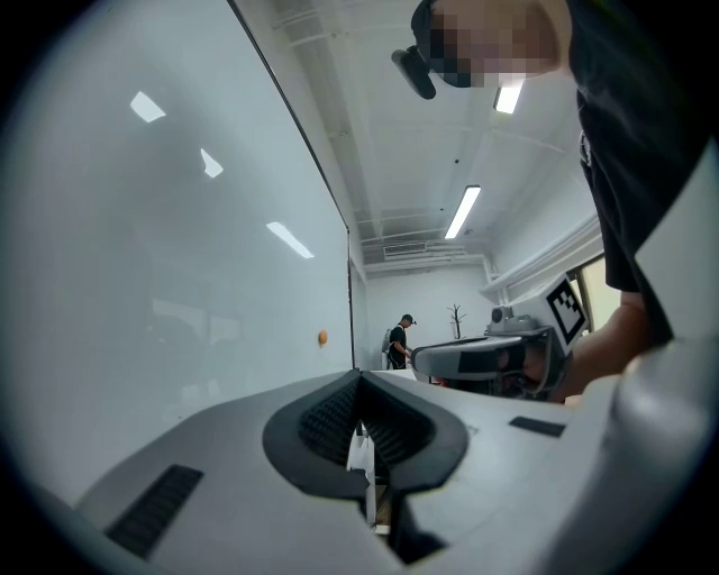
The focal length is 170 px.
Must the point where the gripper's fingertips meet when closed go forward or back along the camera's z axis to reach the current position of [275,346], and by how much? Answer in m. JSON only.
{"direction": "forward", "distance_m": 0.108}

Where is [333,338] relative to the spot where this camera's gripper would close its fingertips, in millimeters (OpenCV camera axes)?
(-81, 83, 333)

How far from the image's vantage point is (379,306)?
4.111m

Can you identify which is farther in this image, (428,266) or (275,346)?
(428,266)

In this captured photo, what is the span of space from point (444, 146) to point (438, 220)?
171.7 centimetres

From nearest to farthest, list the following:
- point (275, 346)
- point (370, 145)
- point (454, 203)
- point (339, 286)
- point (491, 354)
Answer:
point (491, 354), point (275, 346), point (339, 286), point (370, 145), point (454, 203)

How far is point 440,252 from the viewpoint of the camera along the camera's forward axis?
376.0cm

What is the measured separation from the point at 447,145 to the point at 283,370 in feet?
9.673

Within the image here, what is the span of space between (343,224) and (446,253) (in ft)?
12.375

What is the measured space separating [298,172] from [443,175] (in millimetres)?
2947

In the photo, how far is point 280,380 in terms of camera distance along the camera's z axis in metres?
0.214

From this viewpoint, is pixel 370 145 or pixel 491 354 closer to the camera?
pixel 491 354

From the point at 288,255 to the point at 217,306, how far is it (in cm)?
15.6

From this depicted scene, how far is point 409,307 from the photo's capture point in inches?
156.06

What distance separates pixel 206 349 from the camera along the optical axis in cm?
11.7

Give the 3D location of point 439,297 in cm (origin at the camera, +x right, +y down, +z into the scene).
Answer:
(193.9, 21.9, 389.7)

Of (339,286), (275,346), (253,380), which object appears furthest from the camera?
(339,286)

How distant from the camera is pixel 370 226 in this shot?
138.19 inches

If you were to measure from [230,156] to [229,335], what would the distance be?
0.686ft

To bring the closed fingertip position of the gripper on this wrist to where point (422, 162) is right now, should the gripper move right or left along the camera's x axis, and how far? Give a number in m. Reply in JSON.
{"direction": "right", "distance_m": 0.929}

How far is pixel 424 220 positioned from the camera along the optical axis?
11.108ft

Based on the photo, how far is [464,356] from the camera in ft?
0.421

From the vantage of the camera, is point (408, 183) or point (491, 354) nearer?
point (491, 354)

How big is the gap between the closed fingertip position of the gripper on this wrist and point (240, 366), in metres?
0.149

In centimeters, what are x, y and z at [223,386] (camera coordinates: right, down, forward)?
(-13.4, 9.7, 12.5)

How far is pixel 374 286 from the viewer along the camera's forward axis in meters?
4.277

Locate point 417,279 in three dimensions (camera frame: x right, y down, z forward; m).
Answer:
(1.440, -0.227, 4.133)
